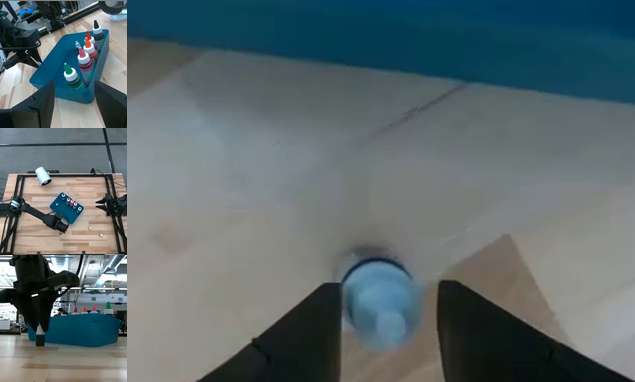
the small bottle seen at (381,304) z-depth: 10cm
